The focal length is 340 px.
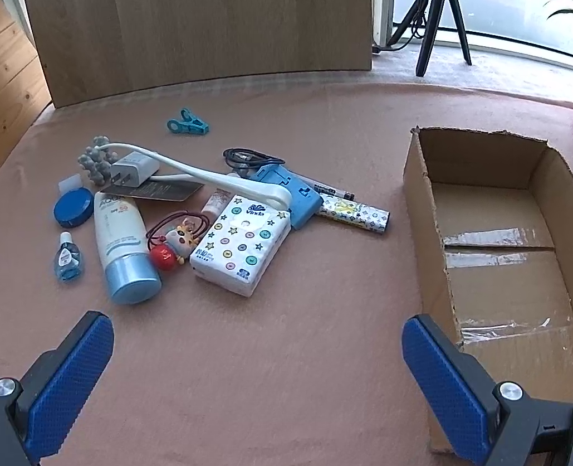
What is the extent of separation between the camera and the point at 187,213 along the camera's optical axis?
1.022ft

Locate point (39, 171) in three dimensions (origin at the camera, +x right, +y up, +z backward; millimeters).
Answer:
(-338, 82, -378)

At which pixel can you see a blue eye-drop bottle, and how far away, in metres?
(68, 260), 0.269 metres

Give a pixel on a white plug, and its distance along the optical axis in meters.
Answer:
(133, 170), 0.315 meters

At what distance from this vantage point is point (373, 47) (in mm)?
501

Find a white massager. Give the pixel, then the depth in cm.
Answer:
(96, 159), 32.9 cm

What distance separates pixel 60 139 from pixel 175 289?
0.343 metres

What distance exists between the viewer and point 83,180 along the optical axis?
0.359 meters

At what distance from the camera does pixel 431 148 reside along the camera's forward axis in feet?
0.968

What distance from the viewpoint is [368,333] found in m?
0.243

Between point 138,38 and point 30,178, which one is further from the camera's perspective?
point 138,38

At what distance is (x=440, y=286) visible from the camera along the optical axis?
8.13 inches

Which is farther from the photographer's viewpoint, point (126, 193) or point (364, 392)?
point (126, 193)

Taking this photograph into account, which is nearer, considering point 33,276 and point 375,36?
point 33,276

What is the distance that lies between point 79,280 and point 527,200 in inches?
17.95

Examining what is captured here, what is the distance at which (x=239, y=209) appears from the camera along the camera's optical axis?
282mm

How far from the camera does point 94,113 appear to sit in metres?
0.456

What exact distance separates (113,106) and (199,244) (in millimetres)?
351

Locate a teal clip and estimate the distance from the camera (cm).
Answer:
(188, 125), 38.6 cm

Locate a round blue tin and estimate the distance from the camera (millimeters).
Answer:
[72,207], 316 millimeters

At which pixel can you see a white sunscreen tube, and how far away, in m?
(121, 244), 0.263 m

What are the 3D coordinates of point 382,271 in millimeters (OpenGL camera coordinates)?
(79, -32, -273)

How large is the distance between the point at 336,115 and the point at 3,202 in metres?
0.461
